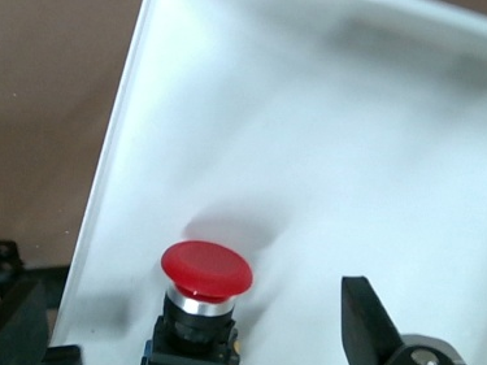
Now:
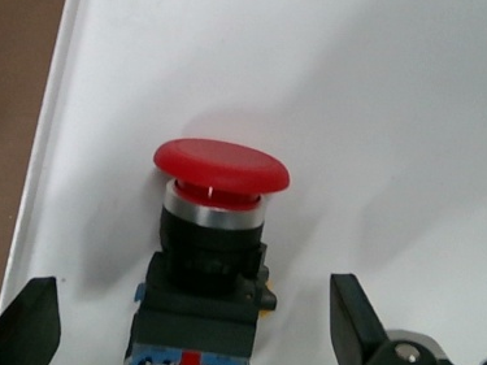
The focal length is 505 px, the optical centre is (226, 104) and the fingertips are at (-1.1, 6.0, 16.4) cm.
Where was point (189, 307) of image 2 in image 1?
[181, 363]
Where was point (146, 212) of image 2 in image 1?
[153, 287]
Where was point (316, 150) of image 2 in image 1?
[275, 250]
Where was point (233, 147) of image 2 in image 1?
[216, 251]
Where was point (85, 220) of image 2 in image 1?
[109, 291]
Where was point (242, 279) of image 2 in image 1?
[217, 344]
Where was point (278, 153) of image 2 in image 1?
[247, 254]
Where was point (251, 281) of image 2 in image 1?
[223, 344]
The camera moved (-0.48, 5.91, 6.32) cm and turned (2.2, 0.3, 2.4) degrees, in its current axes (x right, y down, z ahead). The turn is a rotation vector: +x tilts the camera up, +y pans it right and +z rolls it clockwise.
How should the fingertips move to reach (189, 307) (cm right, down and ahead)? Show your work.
Same point in image 1: (181, 363)
Lens distortion: small
With the camera's turn undone = (181, 363) rotated by (-2.2, -0.3, -2.4) degrees = (189, 390)
Shift in y = 390 − 307 = 83 px
Pixels from centre = 390 − 104 = 286 px
Depth = (focal length × move down − pixels from centre × move ahead) ÷ shift = (505 × 5.91 − 286 × 6.32) ÷ 83 = (2984.55 − 1807.52) ÷ 83 = 1177.03 ÷ 83 = 14.2 cm
Right of the camera = (x − centre x) × depth ÷ focal length = (189 − 226) × 14.2 ÷ 505 = -1.0 cm
Down from the camera = (y − centre y) × depth ÷ focal length = (307 − 104) × 14.2 ÷ 505 = 5.7 cm
From the fingertips = (right, down, depth) − fingertips = (-1.0, 5.7, 14.2) − (-1.1, 6.0, 16.4) = (0.1, -0.3, -2.2) cm
Is that point where the fingertips would close? yes
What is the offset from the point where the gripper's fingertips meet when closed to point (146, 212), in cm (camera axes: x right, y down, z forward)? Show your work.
Same point in image 1: (153, 287)
Lens distortion: small
With the camera's turn undone = (153, 287) rotated by (-2.2, -0.3, -2.4) degrees = (157, 312)
Shift in y = 312 − 212 = 100 px
Pixels from centre = 312 − 104 = 208 px
Depth = (focal length × move down − pixels from centre × move ahead) ÷ shift = (505 × 5.91 − 208 × 6.32) ÷ 100 = (2984.55 − 1314.56) ÷ 100 = 1669.99 ÷ 100 = 16.7 cm
Right of the camera = (x − centre x) × depth ÷ focal length = (146 − 226) × 16.7 ÷ 505 = -2.6 cm
Down from the camera = (y − centre y) × depth ÷ focal length = (212 − 104) × 16.7 ÷ 505 = 3.6 cm
From the fingertips = (right, down, depth) − fingertips = (-2.6, 3.6, 16.7) − (-1.1, 6.0, 16.4) = (-1.5, -2.4, 0.3) cm
Is that point where the fingertips would close? no
